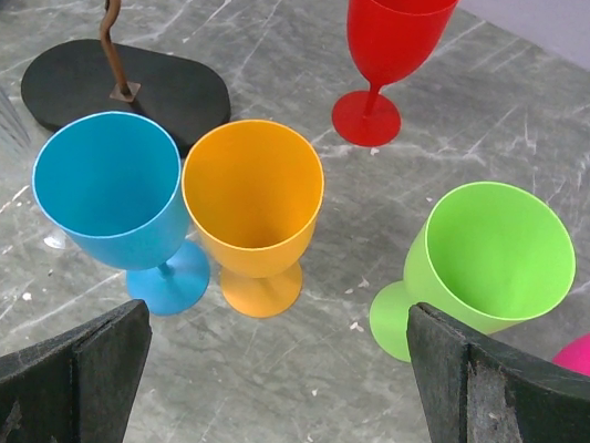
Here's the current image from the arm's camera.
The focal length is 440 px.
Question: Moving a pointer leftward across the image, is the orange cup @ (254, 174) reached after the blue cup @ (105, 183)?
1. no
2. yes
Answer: 1.

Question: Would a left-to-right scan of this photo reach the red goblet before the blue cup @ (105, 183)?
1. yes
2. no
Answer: 2.

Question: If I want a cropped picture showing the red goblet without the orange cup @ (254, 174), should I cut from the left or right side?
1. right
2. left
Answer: 2.

